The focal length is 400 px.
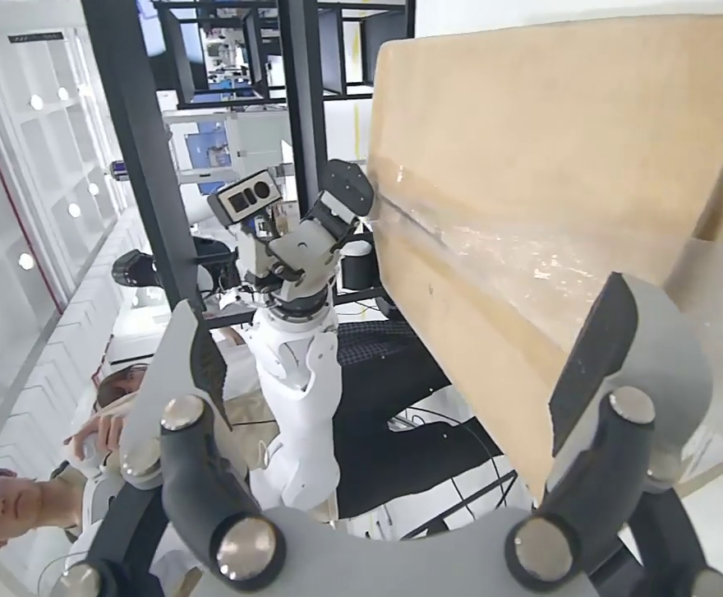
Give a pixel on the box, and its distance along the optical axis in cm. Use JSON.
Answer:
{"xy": [558, 154], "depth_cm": 14.6}

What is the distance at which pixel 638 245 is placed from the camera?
118mm

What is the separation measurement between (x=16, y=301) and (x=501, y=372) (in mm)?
6419

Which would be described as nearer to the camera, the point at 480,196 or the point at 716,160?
the point at 716,160

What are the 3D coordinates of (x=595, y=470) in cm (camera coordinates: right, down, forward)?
(3.8, 2.9, 6.3)

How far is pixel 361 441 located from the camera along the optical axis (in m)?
1.08

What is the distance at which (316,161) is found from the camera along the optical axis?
0.78 m

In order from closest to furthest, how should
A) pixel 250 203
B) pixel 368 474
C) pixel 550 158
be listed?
pixel 550 158 < pixel 250 203 < pixel 368 474

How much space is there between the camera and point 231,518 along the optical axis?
0.224 ft

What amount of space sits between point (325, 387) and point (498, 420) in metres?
0.31

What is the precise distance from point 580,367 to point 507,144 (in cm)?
12.9

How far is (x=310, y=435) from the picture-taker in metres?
0.58

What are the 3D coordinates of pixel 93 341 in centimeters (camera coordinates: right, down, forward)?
(-318.3, 53.9, 511.5)

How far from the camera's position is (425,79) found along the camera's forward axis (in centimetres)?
24.4

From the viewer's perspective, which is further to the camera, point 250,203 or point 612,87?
point 250,203

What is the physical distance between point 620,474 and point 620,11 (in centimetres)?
34.5

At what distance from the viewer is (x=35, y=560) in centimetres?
397.9

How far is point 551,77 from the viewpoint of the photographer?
142mm
